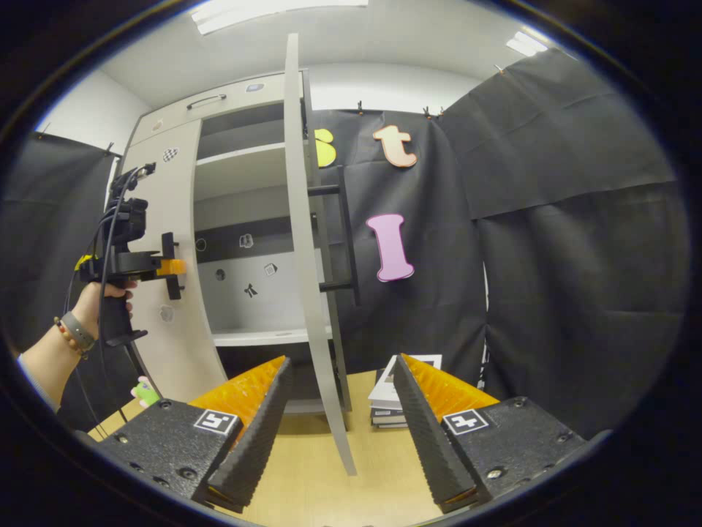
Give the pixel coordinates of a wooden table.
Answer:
(310,476)

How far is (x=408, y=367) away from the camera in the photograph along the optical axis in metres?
0.123

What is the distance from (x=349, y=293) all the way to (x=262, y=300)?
348 millimetres

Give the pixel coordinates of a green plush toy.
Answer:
(145,391)

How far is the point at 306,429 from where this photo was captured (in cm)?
48.6

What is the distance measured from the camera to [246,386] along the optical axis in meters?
0.099

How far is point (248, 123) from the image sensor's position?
1.616 feet

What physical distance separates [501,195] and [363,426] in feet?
3.445

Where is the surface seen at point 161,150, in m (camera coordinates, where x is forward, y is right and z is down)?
(0.341, -0.422, -0.297)

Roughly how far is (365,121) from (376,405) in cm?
134.5

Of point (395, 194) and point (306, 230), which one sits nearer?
point (306, 230)

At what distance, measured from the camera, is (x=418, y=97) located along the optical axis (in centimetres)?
107.2

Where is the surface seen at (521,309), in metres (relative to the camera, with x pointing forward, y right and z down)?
(0.779, 0.714, 0.213)

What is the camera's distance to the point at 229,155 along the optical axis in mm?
419

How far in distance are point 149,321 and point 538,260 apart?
1.190 metres

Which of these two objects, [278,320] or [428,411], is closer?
[428,411]

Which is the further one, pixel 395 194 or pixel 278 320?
pixel 395 194

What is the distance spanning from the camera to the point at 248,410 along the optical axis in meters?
0.077

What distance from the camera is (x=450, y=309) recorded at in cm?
97.8
